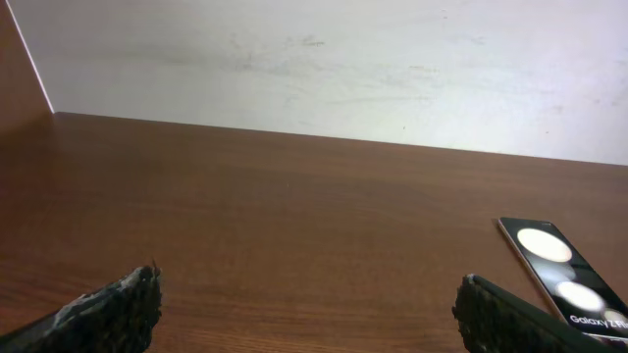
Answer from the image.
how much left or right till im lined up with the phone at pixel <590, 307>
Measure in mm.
Something like 265 mm right.

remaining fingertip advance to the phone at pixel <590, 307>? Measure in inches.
Around 5.8 in to go.

